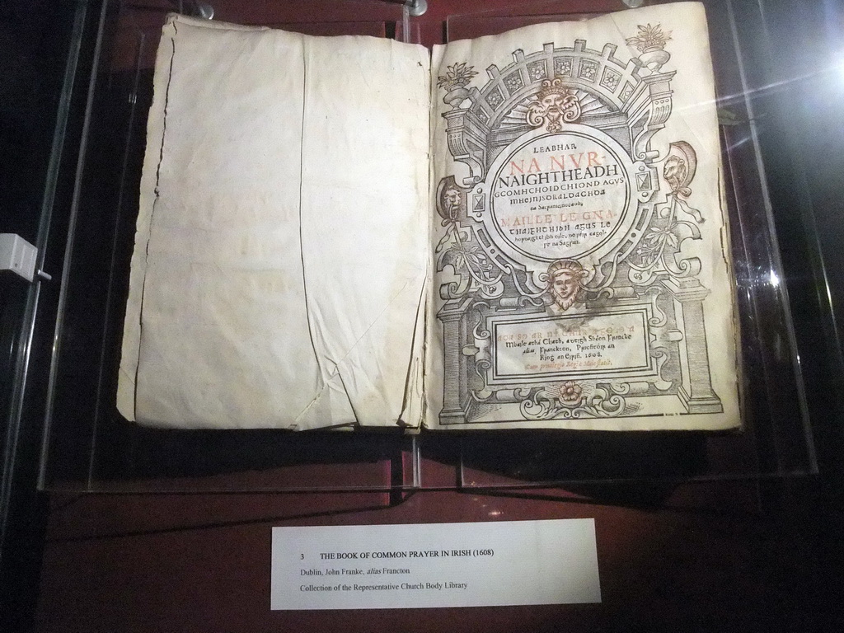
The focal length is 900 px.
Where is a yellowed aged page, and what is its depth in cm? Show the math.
Pixel: (280, 232)
Edges: (260, 424), (301, 36)
Apparent size = sqrt((301 - 260)**2 + (424 - 36)**2) = 390 px
True size ~ 25.8 cm
Distance from the camera = focal length * true size / apparent size = 900 * 25.8 / 390 = 59.5 cm
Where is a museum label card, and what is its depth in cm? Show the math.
Pixel: (434, 565)
Edges: (273, 569), (597, 560)
Apparent size = sqrt((597 - 273)**2 + (569 - 560)**2) = 324 px
True size ~ 20.8 cm
Distance from the camera = focal length * true size / apparent size = 900 * 20.8 / 324 = 57.8 cm
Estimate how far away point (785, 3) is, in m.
0.64
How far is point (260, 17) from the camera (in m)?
0.68
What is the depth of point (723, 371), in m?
0.56
